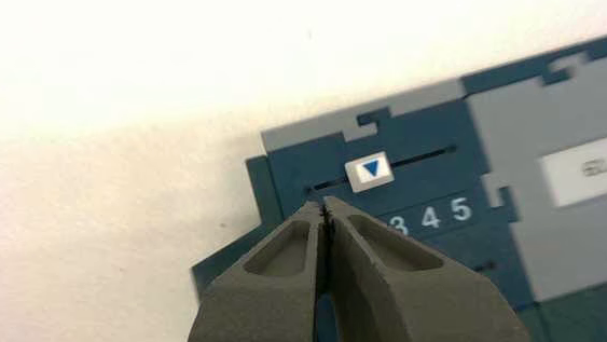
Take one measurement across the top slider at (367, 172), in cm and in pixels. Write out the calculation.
Real size ≈ 2.1 cm
Opposite edges: (348, 179), (390, 165)
Size in the image = √((390 − 348)² + (179 − 165)²) = 44 px
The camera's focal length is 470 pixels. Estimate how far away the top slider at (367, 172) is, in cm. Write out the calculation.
Depth = focal length × real size ÷ size in the image = 470 × 2.1 ÷ 44 = 22.4 cm
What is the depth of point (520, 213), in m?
0.22
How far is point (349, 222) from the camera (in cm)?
11.6
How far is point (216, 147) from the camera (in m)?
0.31
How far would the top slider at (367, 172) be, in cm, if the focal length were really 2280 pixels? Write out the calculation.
Depth = focal length × real size ÷ size in the image = 2280 × 2.1 ÷ 44 = 108.8 cm
